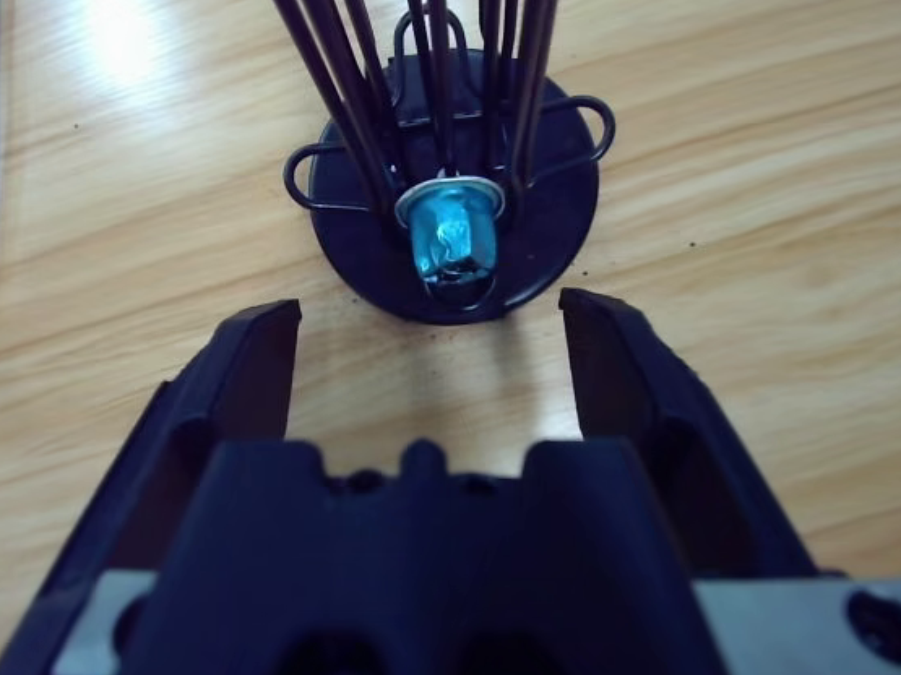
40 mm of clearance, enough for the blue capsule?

yes

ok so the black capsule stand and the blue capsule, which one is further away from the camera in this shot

the black capsule stand

